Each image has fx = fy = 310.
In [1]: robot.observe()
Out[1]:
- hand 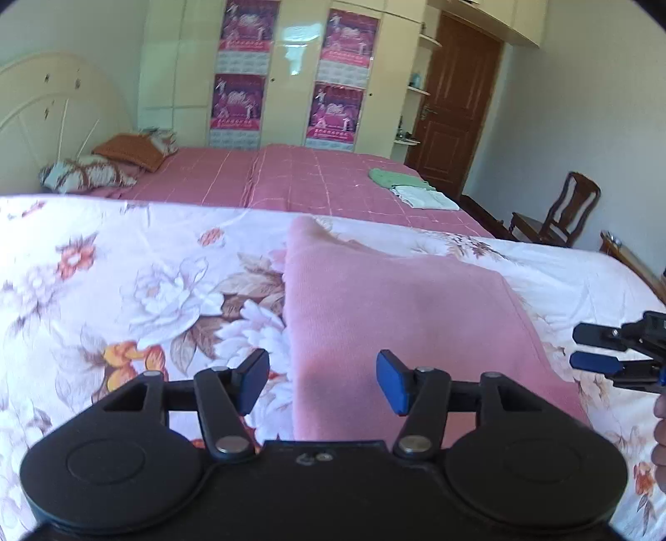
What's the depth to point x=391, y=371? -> 4.6 inches
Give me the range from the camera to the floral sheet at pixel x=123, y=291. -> 9.7 inches
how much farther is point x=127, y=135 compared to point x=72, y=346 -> 42.6 inches
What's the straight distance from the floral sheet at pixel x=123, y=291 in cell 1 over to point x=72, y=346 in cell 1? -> 3.0 inches
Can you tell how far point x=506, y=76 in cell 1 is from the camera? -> 90.3 inches
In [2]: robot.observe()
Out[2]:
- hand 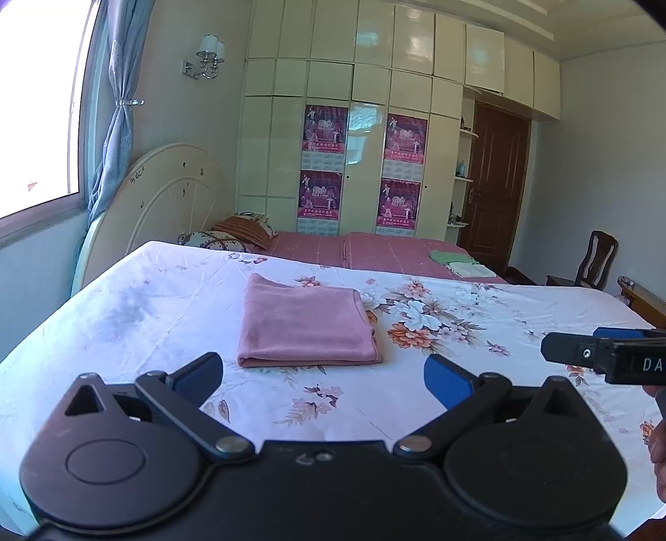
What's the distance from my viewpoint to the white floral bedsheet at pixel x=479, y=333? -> 24.2 inches
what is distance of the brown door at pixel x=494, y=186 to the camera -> 121.6 inches
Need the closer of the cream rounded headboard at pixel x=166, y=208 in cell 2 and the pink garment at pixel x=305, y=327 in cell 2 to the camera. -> the pink garment
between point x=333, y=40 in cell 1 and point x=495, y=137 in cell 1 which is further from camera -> point x=495, y=137 in cell 1
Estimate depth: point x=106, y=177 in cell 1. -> 37.6 inches
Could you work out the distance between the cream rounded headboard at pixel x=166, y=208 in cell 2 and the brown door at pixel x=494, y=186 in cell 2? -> 130.7 inches
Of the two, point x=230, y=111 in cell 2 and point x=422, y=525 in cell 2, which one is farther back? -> point x=230, y=111 in cell 2
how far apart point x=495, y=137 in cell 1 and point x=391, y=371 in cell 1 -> 137.0 inches
